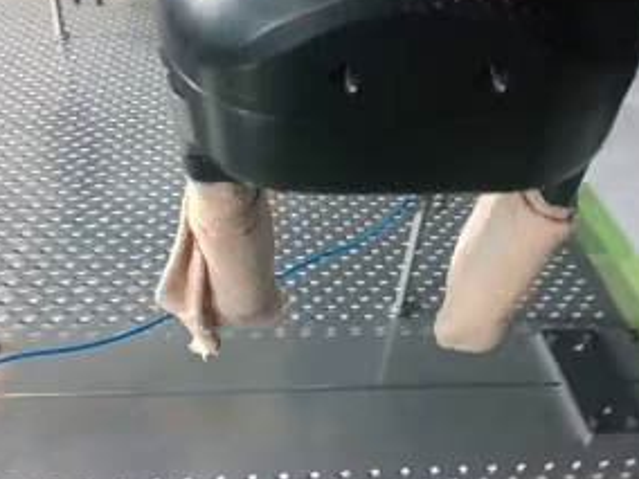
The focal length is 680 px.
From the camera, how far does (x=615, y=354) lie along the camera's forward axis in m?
0.540

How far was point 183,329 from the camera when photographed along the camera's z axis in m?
0.521

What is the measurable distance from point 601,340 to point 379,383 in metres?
0.191

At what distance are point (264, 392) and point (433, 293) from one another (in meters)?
0.177

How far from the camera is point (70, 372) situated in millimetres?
480

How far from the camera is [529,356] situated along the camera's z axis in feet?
1.744

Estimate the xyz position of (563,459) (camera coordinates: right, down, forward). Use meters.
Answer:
(0.166, 0.150, 0.461)

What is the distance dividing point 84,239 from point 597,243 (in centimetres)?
47.0

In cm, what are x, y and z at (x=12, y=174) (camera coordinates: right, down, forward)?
(-28.8, -6.1, 65.0)

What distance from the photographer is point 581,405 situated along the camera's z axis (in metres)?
0.493

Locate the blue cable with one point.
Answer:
(66,349)

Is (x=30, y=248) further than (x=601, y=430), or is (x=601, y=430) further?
(x=30, y=248)

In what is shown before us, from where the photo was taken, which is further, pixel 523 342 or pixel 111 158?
pixel 111 158

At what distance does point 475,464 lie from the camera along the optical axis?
0.453 meters

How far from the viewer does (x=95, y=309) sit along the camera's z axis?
52.8 centimetres

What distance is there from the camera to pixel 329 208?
2.150ft

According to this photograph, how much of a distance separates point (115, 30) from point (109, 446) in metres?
0.632

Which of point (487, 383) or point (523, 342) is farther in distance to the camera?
point (523, 342)
